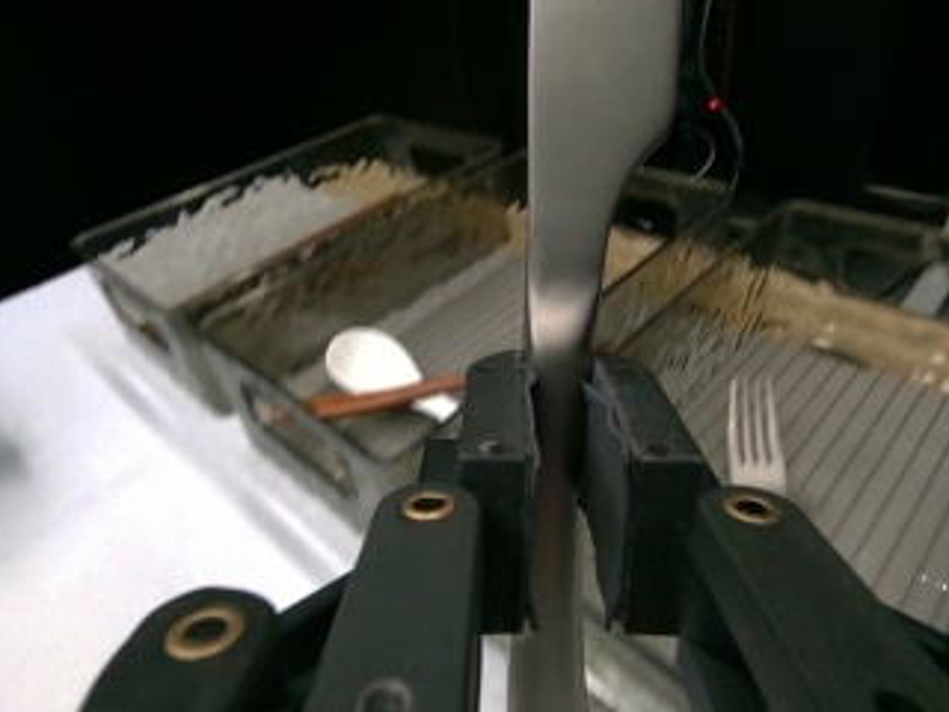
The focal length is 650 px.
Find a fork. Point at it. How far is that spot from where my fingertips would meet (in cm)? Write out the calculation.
Where the fingertips would meet: at (539, 393), depth ~ 11.2 cm
Fork: at (757, 461), depth ~ 29.5 cm
Forward = object depth - fingertip depth = 29.5 - 11.2 = 18.3 cm
Right of the fingertips ~ 11.4 cm
Down from the fingertips ~ 4.2 cm
Distance = sqrt(forward**2 + right**2 + down**2) = sqrt(18.3**2 + 11.4**2 + 4.2**2) = 22.0 cm
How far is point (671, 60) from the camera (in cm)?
8.1
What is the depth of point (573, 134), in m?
0.082
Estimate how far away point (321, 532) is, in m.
0.301
